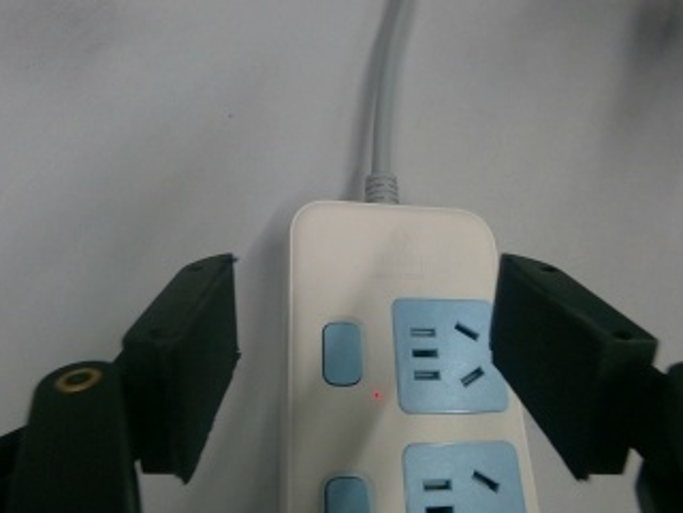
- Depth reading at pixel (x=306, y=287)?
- I'd say 143 mm.
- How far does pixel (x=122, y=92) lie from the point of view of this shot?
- Pixel (x=122, y=92) sits about 189 mm away.
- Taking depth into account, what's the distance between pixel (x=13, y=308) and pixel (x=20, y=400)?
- Straight line: 31 mm.
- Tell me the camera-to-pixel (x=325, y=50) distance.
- Estimated at 217 mm.
